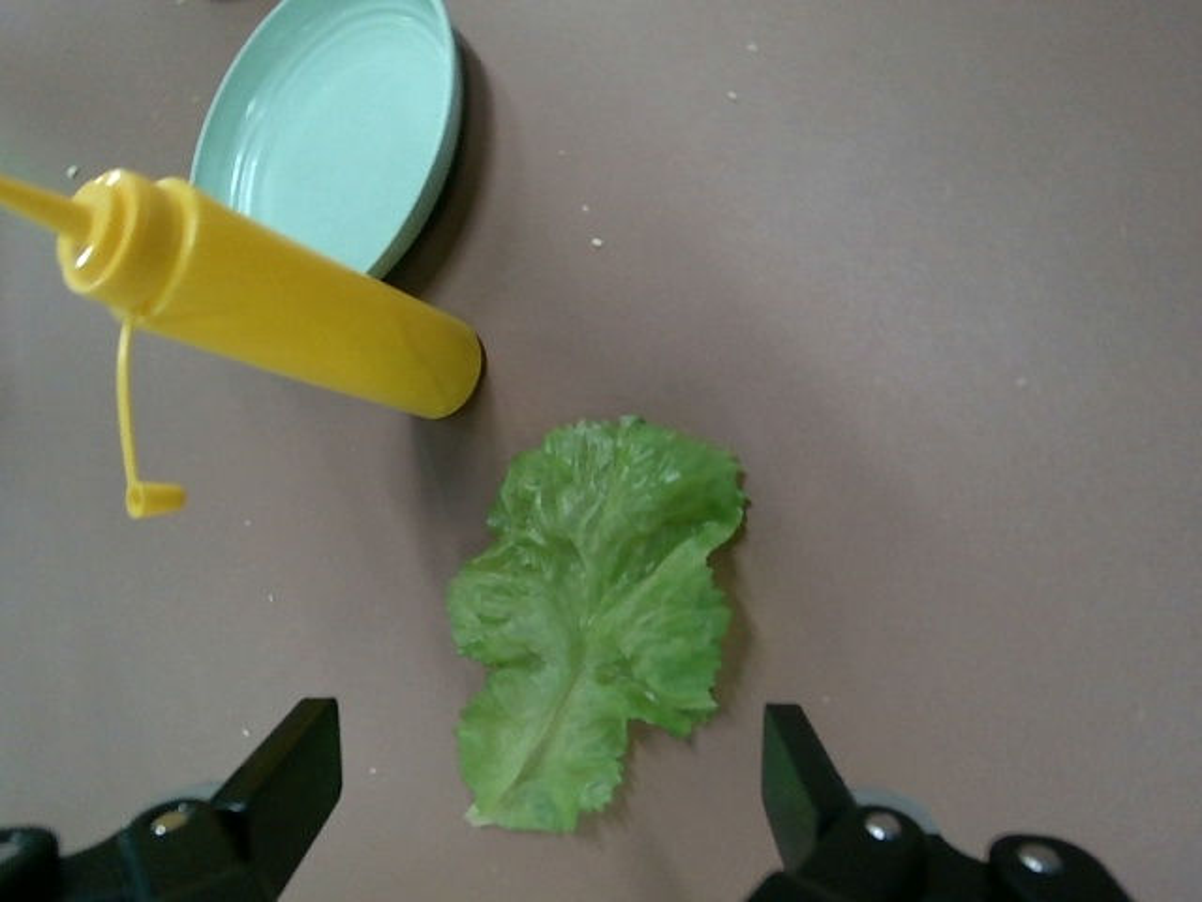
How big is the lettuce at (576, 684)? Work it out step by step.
Actual span: about 15.3 cm
Endpoints: (556, 831), (614, 422)
Span in the image = sqrt((614 - 556)^2 + (831 - 422)^2) = 413 px
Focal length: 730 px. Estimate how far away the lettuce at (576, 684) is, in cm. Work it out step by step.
Distance = focal length * actual span / span in the image = 730 * 15.3 / 413 = 27.0 cm
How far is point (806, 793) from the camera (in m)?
0.115
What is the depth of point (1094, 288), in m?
0.213
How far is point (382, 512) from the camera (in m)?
0.339
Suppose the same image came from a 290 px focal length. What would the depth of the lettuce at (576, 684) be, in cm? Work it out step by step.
Distance = focal length * actual span / span in the image = 290 * 15.3 / 413 = 10.7 cm
